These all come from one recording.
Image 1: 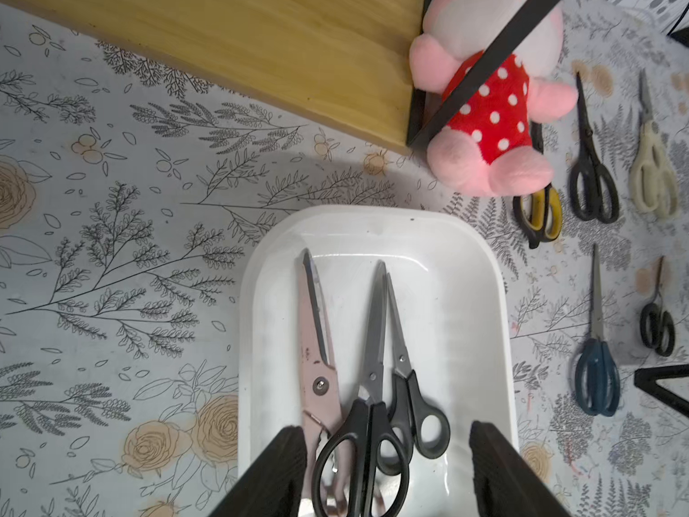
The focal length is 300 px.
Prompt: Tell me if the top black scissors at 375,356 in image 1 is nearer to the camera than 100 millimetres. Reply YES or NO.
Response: NO

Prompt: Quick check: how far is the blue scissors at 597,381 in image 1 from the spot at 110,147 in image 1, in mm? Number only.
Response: 457

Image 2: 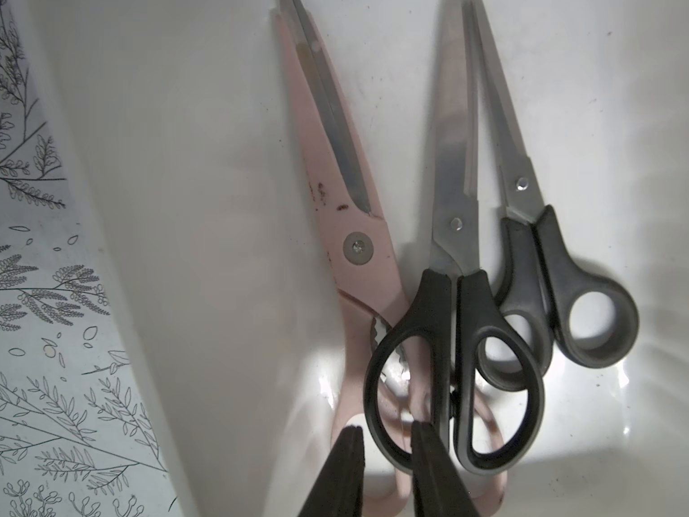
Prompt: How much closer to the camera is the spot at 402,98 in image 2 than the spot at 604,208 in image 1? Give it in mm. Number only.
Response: 205

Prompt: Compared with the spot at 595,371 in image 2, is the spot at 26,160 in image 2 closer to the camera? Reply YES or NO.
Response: NO

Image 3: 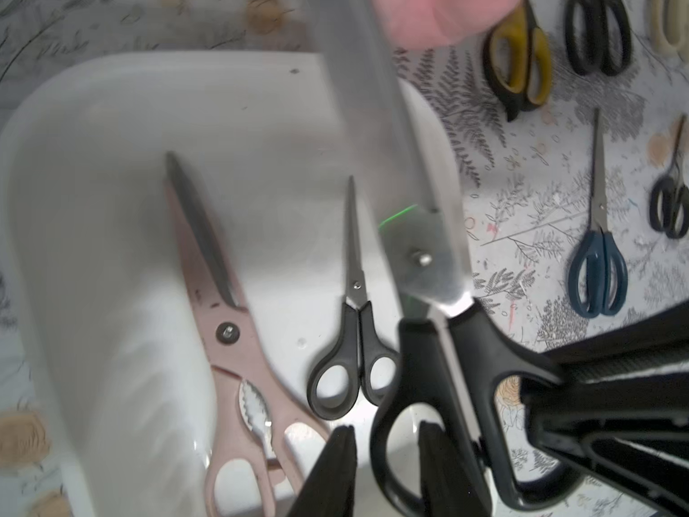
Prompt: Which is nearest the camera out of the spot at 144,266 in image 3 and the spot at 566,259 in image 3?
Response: spot at 144,266 in image 3

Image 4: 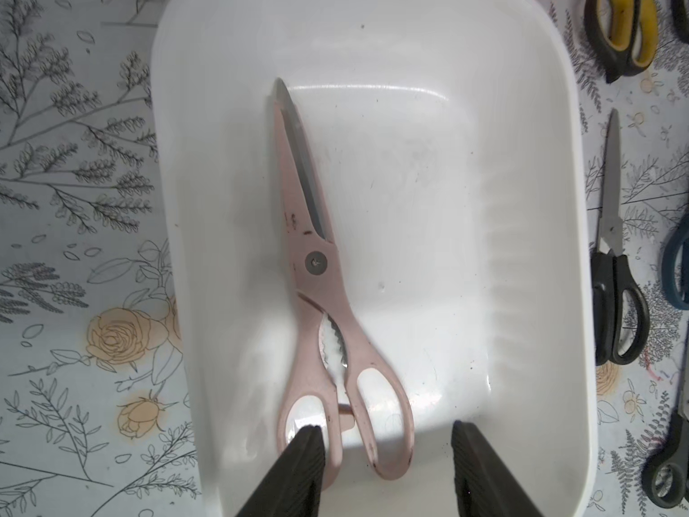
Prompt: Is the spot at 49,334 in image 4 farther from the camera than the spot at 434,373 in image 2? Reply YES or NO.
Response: YES

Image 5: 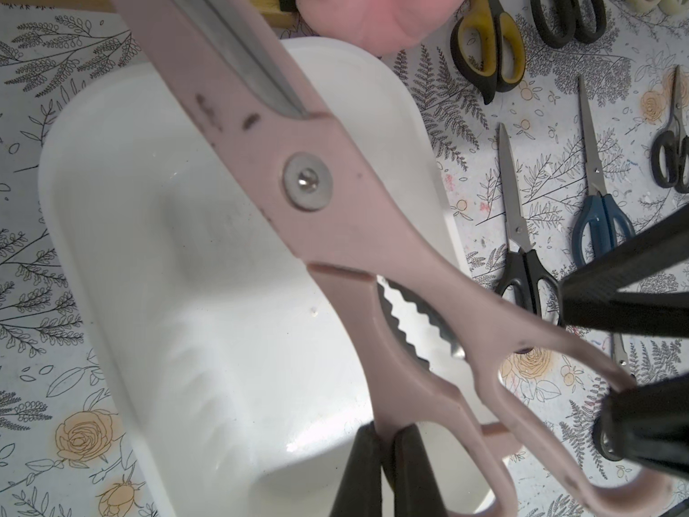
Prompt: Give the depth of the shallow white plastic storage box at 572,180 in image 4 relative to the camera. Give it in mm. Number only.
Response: 126

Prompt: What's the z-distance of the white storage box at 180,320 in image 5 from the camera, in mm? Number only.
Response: 189

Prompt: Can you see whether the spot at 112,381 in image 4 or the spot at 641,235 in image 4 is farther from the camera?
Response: spot at 641,235 in image 4

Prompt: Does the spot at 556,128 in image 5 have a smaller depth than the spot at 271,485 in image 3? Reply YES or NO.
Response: NO

